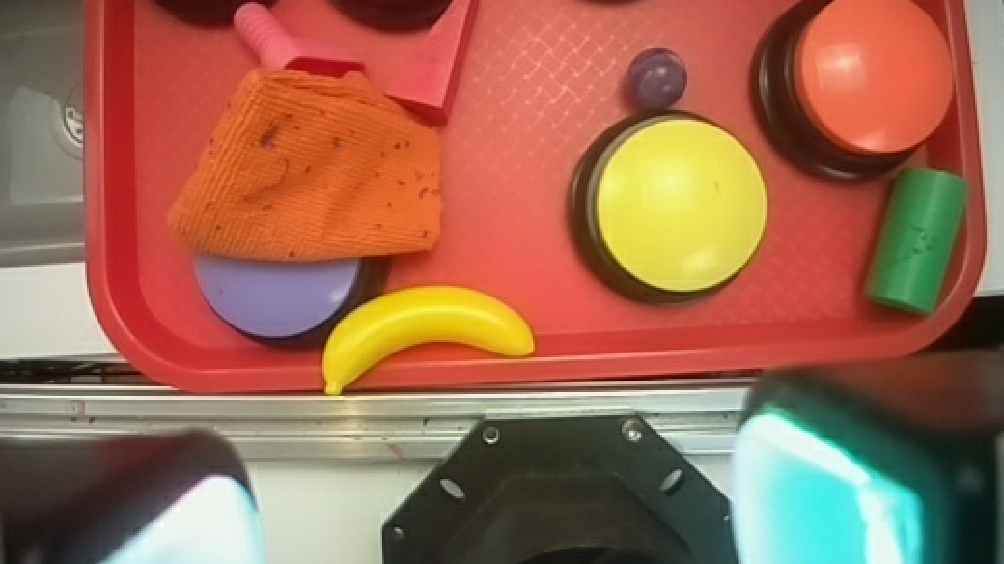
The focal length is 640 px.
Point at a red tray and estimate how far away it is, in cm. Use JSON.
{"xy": [499, 215], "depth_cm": 29.0}
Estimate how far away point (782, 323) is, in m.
0.291
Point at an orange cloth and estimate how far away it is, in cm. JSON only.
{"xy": [313, 167], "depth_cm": 22.5}
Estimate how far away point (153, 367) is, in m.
0.278
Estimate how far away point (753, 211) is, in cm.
26.1
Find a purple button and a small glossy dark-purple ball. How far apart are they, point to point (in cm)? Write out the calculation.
Purple button: at (275, 294), depth ≈ 26.0 cm
Small glossy dark-purple ball: at (655, 78), depth ≈ 26.8 cm
Gap across the image ≈ 18.2 cm
Depth gap = 26.8 - 26.0 = 0.8 cm
Straight-line distance = √(gap across the image² + depth gap²) = √(18.2² + 0.8²) = 18.2 cm
